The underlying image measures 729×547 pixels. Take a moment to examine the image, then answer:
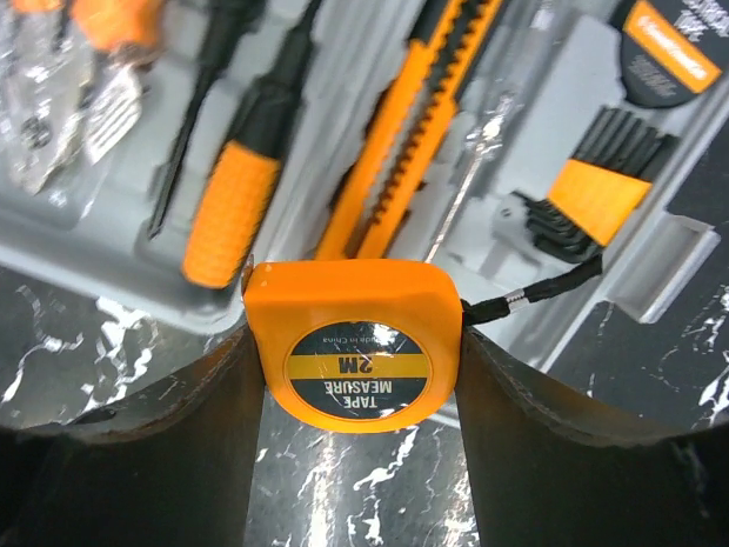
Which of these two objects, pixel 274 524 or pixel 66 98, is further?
pixel 274 524

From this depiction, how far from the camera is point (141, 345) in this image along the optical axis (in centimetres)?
20.5

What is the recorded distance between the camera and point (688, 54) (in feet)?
0.528

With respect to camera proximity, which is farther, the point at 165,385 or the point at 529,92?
the point at 529,92

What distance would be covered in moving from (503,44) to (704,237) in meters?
0.100

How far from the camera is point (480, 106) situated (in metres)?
0.164

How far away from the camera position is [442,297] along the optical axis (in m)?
0.122

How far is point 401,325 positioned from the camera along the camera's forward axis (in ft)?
0.408

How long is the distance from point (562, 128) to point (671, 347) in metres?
0.138

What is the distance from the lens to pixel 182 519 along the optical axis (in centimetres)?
7.8

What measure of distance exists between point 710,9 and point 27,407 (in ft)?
1.049

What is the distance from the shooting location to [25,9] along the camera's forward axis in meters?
0.136

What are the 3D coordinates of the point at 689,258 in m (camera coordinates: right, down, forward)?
(0.119, -0.006, 0.166)

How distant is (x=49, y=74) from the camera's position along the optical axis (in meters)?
0.144

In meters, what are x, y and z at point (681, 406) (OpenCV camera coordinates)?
(0.172, 0.072, 0.245)

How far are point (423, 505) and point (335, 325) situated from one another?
0.589 ft

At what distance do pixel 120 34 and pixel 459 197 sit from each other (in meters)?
0.123

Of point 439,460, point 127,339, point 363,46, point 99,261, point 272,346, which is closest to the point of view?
point 272,346

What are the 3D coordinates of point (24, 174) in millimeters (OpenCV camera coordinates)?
(-115, -33, 155)

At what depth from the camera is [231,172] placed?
0.159 m

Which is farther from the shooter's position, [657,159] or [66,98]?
[657,159]

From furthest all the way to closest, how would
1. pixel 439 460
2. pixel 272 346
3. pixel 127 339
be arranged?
pixel 439 460 → pixel 127 339 → pixel 272 346

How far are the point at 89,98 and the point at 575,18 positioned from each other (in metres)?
0.163
